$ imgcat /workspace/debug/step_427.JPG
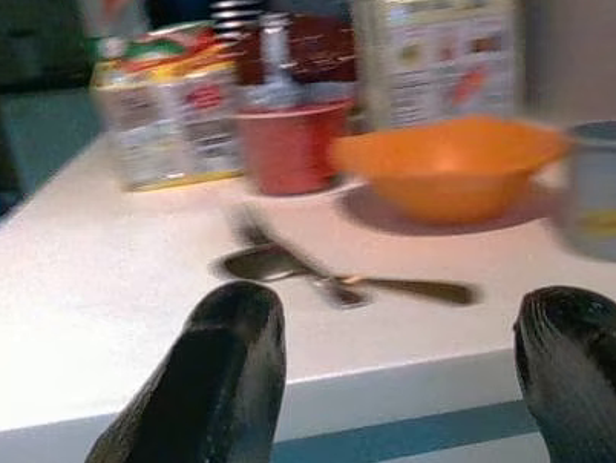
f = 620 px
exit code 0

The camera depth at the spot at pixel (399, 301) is 0.364 m.
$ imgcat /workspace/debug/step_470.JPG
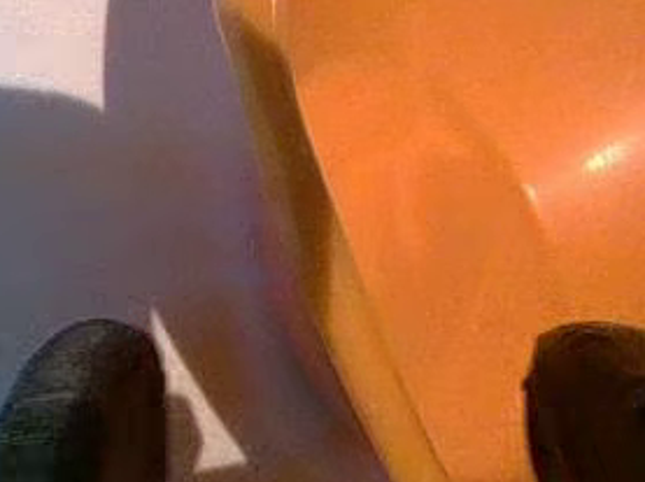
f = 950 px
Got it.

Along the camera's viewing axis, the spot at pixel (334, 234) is 0.083 m out.
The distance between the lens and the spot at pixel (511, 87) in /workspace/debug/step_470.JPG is 0.203 m.
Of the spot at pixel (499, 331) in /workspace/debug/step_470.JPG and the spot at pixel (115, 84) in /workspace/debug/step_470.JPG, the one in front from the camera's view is the spot at pixel (115, 84) in /workspace/debug/step_470.JPG.
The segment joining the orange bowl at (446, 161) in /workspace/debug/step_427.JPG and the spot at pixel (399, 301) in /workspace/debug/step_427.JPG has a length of 0.236 m.
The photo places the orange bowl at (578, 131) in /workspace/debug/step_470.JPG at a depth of 0.211 m.
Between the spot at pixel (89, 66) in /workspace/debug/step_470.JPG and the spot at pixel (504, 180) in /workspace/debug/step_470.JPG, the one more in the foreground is the spot at pixel (89, 66) in /workspace/debug/step_470.JPG.
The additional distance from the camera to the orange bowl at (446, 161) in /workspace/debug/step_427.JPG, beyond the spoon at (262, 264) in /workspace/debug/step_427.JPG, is 0.126 m.
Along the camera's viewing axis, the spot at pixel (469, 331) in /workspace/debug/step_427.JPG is 0.322 m out.
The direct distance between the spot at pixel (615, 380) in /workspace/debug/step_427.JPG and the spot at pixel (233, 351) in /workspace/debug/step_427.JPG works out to 0.044 m.
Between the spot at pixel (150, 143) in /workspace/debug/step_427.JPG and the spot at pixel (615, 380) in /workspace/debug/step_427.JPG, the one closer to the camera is the spot at pixel (615, 380) in /workspace/debug/step_427.JPG.
